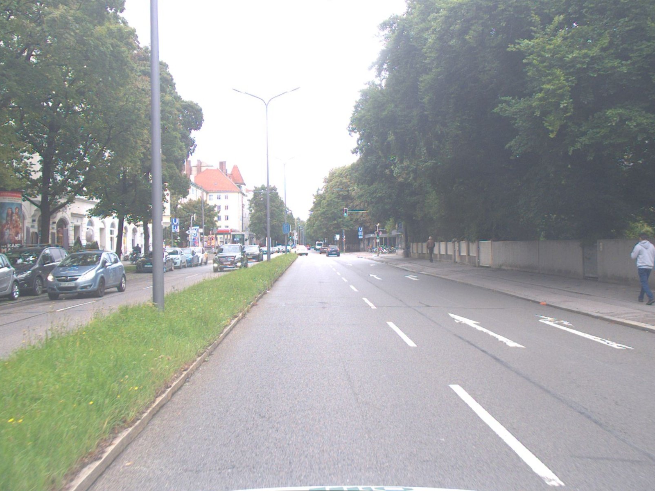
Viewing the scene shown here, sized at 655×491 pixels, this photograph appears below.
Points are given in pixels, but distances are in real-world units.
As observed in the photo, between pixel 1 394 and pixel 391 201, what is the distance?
168 ft

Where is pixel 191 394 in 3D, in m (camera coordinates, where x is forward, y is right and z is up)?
(6.85, -1.41, -1.47)

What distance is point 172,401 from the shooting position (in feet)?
21.0

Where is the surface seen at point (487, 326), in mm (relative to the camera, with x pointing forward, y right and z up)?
(12749, 3088, -1489)

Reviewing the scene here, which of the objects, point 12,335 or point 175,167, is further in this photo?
point 175,167

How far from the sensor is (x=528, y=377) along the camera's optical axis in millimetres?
7734

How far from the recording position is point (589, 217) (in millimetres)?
28113

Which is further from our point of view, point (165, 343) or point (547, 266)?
point (547, 266)

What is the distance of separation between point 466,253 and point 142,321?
124 feet

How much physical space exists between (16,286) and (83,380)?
1852 cm

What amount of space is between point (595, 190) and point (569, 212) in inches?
60.0

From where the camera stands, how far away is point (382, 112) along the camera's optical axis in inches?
1122

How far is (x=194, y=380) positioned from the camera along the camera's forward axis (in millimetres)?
7545

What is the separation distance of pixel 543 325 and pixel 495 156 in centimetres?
1866

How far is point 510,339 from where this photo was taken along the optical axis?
1089 cm

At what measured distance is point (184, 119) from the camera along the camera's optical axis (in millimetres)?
49560

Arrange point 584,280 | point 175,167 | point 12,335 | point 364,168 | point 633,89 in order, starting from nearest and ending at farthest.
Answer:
point 12,335 → point 633,89 → point 584,280 → point 175,167 → point 364,168

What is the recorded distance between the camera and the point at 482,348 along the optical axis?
9.81 metres

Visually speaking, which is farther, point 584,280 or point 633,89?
point 584,280

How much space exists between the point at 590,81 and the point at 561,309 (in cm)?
548

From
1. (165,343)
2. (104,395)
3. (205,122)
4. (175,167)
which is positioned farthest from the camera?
(205,122)

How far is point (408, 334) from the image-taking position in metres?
11.4

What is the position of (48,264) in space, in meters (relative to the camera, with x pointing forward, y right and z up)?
(24.33, -10.29, -0.65)
